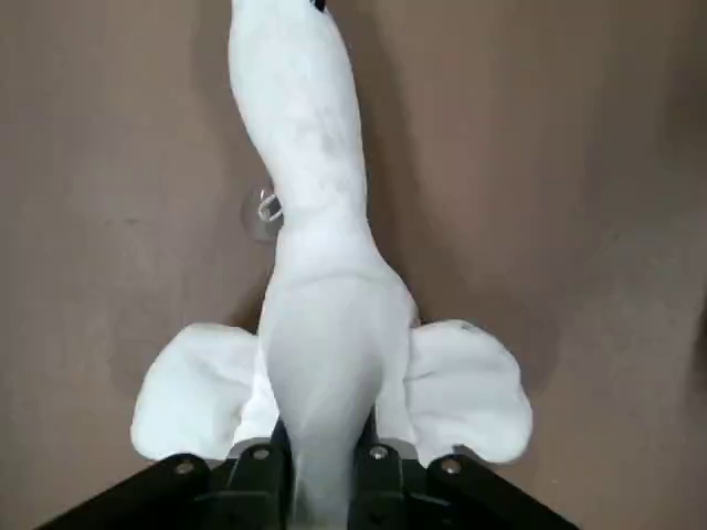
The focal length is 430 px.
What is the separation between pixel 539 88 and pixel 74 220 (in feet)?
0.74

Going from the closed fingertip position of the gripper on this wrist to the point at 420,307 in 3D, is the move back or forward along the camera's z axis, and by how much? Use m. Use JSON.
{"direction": "forward", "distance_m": 0.052}

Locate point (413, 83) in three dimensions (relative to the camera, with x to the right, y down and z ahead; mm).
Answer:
(27, -83, 193)

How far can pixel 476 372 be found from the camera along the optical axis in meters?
0.15

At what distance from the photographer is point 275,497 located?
9.4 centimetres

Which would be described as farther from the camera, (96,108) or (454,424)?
(96,108)

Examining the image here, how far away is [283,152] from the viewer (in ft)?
0.48

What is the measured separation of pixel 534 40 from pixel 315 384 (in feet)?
0.57

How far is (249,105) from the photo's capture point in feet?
0.49

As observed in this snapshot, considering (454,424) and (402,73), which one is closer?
(454,424)

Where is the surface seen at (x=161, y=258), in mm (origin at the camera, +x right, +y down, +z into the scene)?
(-94, -4, 207)

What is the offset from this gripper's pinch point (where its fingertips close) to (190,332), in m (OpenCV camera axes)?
(-0.053, -0.030, 0.003)

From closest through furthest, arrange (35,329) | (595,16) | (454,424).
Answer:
(454,424)
(595,16)
(35,329)

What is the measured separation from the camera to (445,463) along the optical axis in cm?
10.5

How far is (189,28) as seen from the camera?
19.1 cm

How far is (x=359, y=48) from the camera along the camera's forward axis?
7.53 inches

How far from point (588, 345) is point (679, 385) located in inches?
2.01

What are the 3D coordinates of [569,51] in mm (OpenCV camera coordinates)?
(96, -96, 189)

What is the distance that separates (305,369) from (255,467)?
1.37 inches

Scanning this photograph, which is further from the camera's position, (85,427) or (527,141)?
(85,427)

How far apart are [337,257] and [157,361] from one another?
7.8 centimetres

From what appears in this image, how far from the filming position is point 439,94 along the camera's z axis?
19.3 cm

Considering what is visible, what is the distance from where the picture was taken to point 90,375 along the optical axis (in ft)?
0.71

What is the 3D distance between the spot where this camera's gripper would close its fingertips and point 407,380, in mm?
31

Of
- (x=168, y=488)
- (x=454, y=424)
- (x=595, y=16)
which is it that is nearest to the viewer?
(x=168, y=488)

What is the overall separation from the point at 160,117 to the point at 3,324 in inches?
5.21

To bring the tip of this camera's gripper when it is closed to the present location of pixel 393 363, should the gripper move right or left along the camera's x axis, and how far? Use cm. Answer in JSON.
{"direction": "right", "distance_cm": 2.2}
